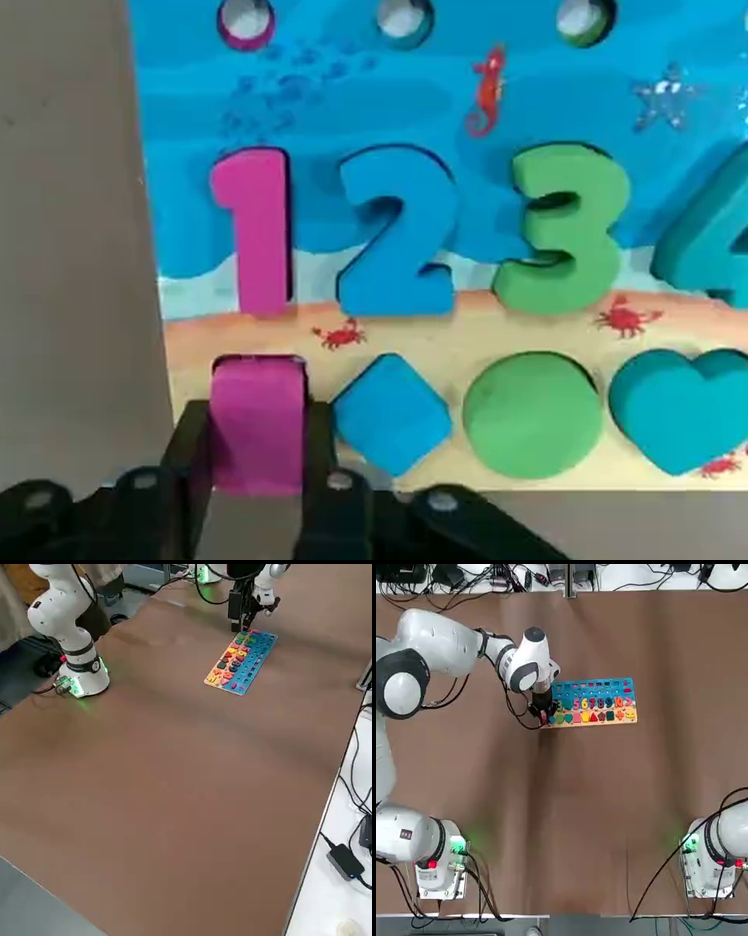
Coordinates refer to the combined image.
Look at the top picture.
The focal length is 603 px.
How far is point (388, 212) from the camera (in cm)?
13.4
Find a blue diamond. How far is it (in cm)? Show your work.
Location: (395, 412)
Opposite edges: (357, 452), (427, 383)
Span in pixels = √((427 − 357)² + (452 − 383)²) = 98 px
Actual span ≈ 2.5 cm
Distance from the camera = focal length × actual span / span in pixels = 603 × 2.5 / 98 = 15.4 cm
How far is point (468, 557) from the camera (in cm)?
9.0
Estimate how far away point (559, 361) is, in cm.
14.3
